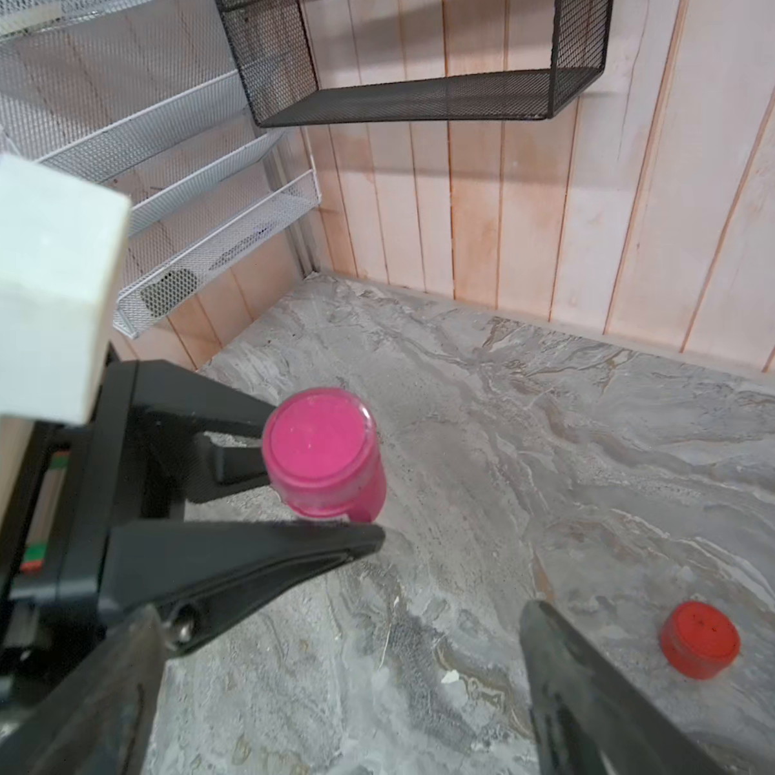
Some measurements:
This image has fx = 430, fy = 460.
To crop away whatever lies beyond the pink paint jar, on the side opposite the red cap at <701, 641>, which edge of the image would you trim, right or left? Left
Suppose the pink paint jar and the red cap at <701, 641> switched positions. On which side of the red cap at <701, 641> would the pink paint jar then be, left or right? Right
For an observer way out past the red cap at <701, 641> and the pink paint jar, facing the camera, which would be the background object, the red cap at <701, 641> or the pink paint jar? The pink paint jar
Trimming the picture strip by strip from its top, does the red cap at <701, 641> survive longer than the pink paint jar? Yes
If I tell someone to run a cable straight from the camera to one object, which needs more cable, the pink paint jar or the red cap at <701, 641>? The red cap
